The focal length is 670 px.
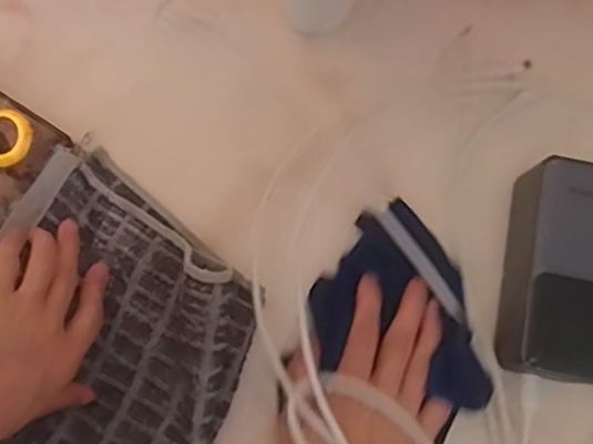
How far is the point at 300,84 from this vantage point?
46.2 centimetres

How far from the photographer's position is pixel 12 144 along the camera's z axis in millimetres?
441

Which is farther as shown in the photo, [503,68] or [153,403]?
[503,68]

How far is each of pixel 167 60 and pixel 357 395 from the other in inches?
10.21

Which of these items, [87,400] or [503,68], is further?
[503,68]

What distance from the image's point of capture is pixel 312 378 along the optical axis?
1.206ft

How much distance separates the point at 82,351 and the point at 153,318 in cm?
5.2

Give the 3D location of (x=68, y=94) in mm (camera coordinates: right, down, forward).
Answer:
(-163, -90, 457)

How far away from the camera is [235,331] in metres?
0.412

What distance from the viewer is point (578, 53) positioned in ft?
1.590

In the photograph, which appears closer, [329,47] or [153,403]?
[153,403]

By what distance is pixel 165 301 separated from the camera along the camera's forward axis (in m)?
0.416

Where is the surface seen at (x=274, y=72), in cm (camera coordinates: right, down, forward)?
(-1.7, -10.4, 46.1)

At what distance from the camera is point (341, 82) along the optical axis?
46.6 cm

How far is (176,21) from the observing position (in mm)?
472

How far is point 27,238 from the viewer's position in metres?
0.406

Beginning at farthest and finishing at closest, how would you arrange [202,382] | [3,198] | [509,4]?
[509,4], [3,198], [202,382]

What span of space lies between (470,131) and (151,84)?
0.223 metres

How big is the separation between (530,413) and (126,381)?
9.62 inches

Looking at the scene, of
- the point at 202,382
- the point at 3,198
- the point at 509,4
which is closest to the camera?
the point at 202,382

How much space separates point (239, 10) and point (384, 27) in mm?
104

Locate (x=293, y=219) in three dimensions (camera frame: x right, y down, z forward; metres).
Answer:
(-0.004, -0.002, 0.446)

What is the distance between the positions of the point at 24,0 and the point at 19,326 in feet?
0.855
